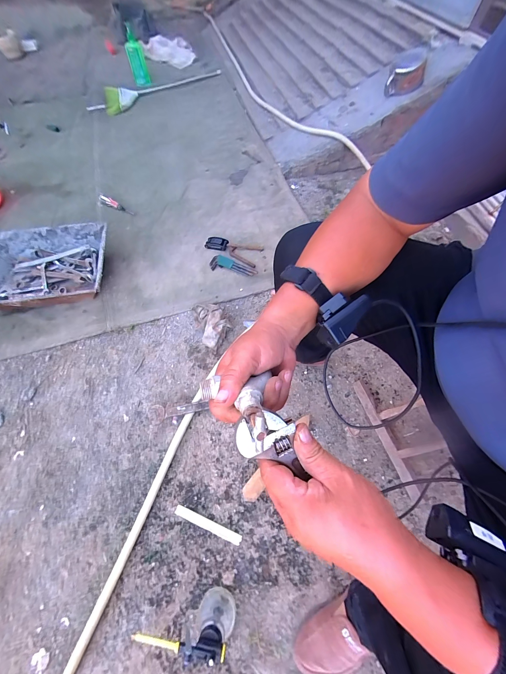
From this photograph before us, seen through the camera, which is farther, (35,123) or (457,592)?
(35,123)

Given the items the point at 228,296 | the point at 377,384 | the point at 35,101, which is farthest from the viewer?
the point at 35,101

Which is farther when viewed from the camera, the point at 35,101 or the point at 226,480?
the point at 35,101

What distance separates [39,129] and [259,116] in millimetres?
1032

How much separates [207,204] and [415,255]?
905mm

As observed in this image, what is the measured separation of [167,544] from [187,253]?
35.19 inches

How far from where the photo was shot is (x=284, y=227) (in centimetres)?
102.5

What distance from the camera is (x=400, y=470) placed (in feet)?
2.138

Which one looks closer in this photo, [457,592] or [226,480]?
[457,592]

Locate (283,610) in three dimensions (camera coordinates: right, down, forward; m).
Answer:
(0.066, 0.604, 0.547)

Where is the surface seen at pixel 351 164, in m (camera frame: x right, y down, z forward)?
(0.449, -0.788, 1.174)

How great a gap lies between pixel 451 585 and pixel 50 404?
906 millimetres

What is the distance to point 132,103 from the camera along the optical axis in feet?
4.135

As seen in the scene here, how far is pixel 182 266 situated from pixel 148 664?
1026mm

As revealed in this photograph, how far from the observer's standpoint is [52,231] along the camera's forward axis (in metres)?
0.851

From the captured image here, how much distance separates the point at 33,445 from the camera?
66.9 cm

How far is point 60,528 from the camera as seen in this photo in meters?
0.590

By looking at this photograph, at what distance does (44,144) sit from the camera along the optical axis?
1.148m

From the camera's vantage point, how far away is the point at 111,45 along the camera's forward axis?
1.374 meters

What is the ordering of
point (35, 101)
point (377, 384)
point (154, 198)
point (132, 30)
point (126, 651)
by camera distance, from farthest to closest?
point (132, 30)
point (35, 101)
point (154, 198)
point (377, 384)
point (126, 651)

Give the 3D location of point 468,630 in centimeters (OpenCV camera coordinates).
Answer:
(14.0, 19.1, 16.2)

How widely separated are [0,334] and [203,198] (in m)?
0.869

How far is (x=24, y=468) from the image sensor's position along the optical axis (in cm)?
64.2
